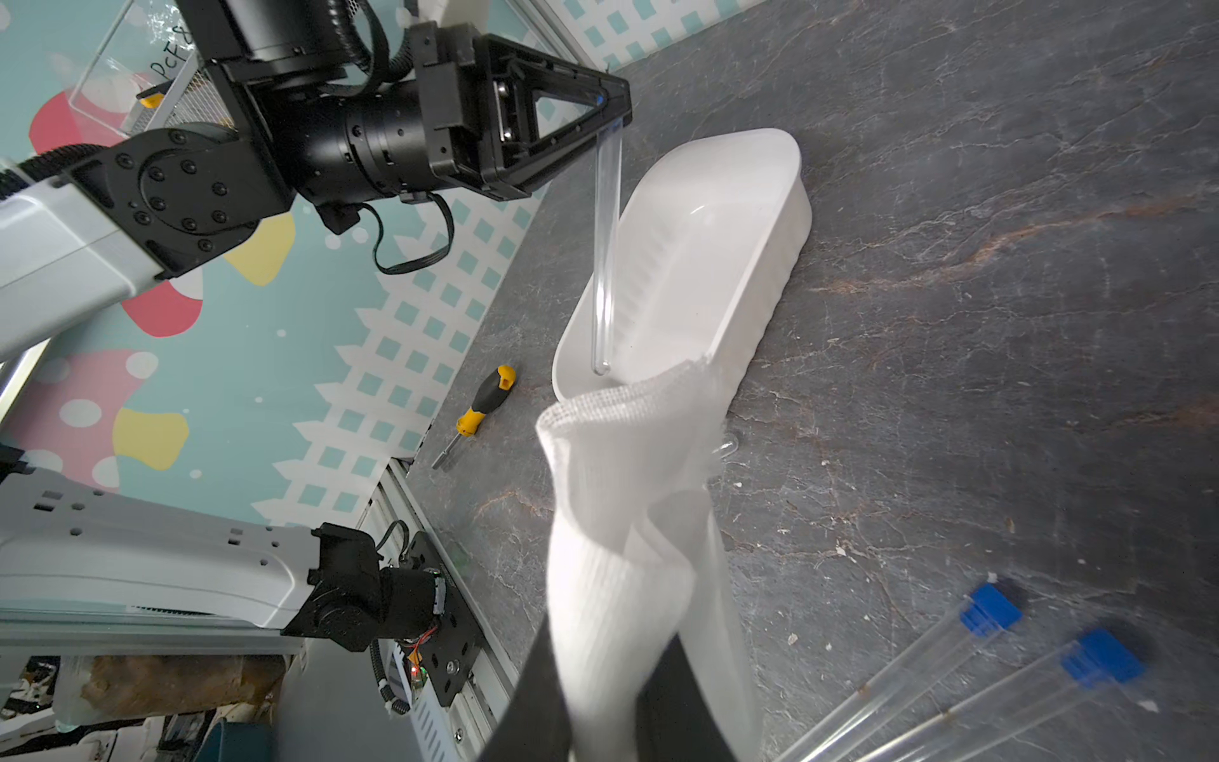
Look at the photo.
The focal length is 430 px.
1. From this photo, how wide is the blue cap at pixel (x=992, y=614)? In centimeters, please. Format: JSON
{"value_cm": 2.1}
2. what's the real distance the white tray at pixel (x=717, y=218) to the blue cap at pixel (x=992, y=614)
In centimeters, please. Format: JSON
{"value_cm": 33.1}
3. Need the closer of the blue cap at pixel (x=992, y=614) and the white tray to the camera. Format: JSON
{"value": "blue cap"}
